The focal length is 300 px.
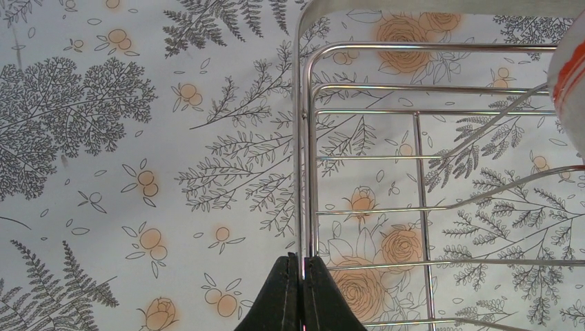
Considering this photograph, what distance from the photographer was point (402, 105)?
0.206 metres

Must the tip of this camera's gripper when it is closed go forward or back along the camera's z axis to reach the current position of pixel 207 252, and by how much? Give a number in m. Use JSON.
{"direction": "forward", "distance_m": 0.086}

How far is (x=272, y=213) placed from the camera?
0.188m

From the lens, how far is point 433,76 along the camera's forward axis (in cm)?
21.2

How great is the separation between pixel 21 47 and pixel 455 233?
1.002 ft

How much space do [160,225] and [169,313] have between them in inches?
2.03

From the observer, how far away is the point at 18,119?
182mm

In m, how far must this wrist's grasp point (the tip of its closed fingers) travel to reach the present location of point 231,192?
0.102

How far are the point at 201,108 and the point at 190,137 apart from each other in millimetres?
20

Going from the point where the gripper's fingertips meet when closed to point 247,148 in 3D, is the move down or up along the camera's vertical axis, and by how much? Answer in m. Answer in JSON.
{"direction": "up", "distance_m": 0.045}

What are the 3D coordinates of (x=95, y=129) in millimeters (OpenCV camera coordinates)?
(-124, -22, 185)

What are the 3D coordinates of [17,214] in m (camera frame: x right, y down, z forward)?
(-0.163, 0.030, 0.175)

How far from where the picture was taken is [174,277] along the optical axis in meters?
0.178

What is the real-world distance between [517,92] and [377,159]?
0.117 meters

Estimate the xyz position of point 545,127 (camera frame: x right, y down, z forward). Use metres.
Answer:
(0.182, -0.027, 0.214)

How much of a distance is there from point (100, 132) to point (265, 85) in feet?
0.356

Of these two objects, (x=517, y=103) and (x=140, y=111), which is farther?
(x=517, y=103)

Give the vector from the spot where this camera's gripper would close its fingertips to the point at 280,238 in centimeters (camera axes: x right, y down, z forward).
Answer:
(-1.0, 1.2, 9.1)

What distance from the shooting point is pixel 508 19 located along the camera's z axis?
22.4cm

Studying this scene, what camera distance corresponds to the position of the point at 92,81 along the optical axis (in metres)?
0.189

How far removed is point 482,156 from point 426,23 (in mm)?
104

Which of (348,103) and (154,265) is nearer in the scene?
(154,265)

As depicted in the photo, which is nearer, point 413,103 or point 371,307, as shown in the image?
point 371,307

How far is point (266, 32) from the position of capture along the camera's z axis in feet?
0.672

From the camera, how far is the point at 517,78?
0.217m
